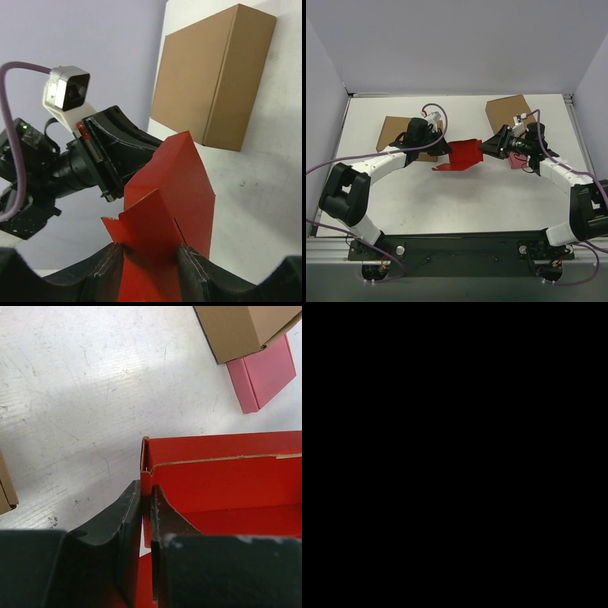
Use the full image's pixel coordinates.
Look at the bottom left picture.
(1) How much distance lies between point <63, 429> and the small pink box near <263, 375>, point to point? A rough figure will do. Answer in a sentence.
Solution: The distance of point <63, 429> from the small pink box near <263, 375> is about 0.29 metres.
(2) Estimate depth: point <32, 481>. A rough figure will do. Tell me briefly.
Solution: The z-distance from the camera to point <32, 481> is 0.21 metres.
(3) Is point <170, 472> farther from the camera than the small pink box near <263, 375>, or is it the other way around? Answer in a sentence.
Solution: Between point <170, 472> and the small pink box near <263, 375>, the one lying at greater depth is the small pink box near <263, 375>.
(4) Do you think point <135, 330> or point <51, 338> is closer to the camera? Answer in a sentence.
Solution: Of the two, point <135, 330> and point <51, 338>, the one nearest the camera is point <51, 338>.
(5) From the camera's point of view, which is nearer: point <298, 408> or point <73, 352>? Answer in a sentence.
Solution: When point <298, 408> and point <73, 352> are compared by distance to the camera, the closer is point <73, 352>.
(6) camera to point <63, 429> distance pls
A rough figure will do. Tell me briefly.
Solution: The camera sees point <63, 429> at a depth of 0.23 metres.
